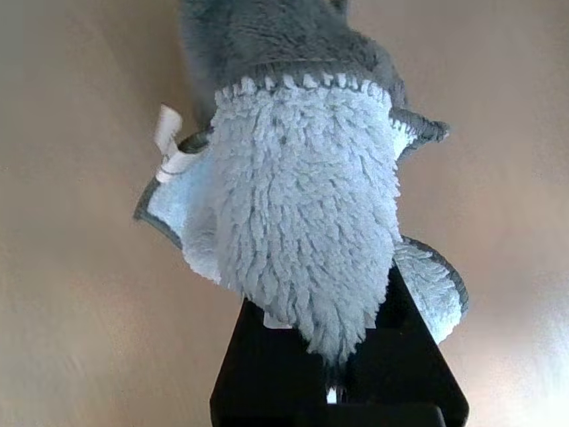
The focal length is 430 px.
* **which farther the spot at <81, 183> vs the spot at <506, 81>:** the spot at <506, 81>
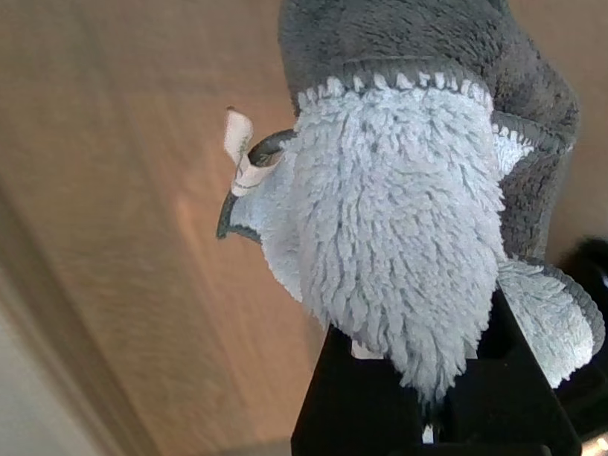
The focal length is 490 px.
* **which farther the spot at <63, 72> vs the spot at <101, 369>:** the spot at <101, 369>
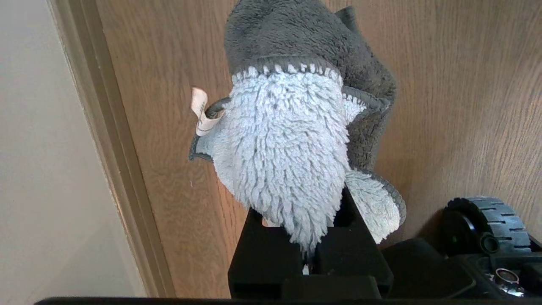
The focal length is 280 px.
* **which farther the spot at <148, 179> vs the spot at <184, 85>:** the spot at <148, 179>
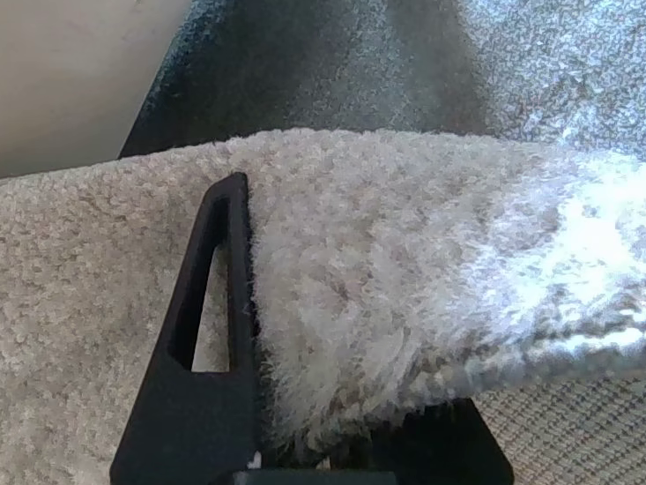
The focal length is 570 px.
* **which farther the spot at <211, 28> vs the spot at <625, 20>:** the spot at <211, 28>
